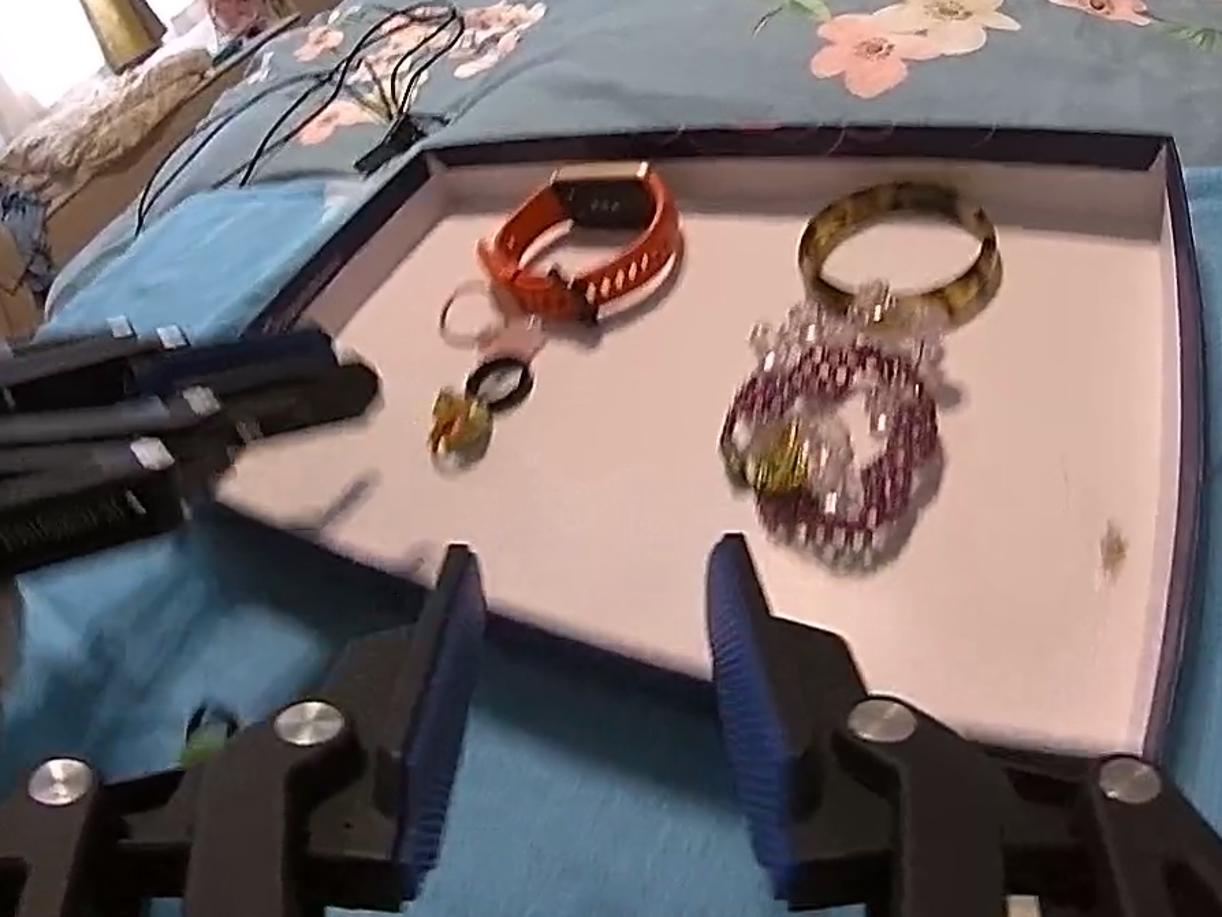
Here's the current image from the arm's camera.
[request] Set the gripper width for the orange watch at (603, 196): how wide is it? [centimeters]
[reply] 6.7 centimeters
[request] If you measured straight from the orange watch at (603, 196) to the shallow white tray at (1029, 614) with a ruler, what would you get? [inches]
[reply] 8.0 inches
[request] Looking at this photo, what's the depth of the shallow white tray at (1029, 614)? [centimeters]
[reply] 15.3 centimeters
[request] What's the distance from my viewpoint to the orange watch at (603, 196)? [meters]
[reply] 0.299 meters
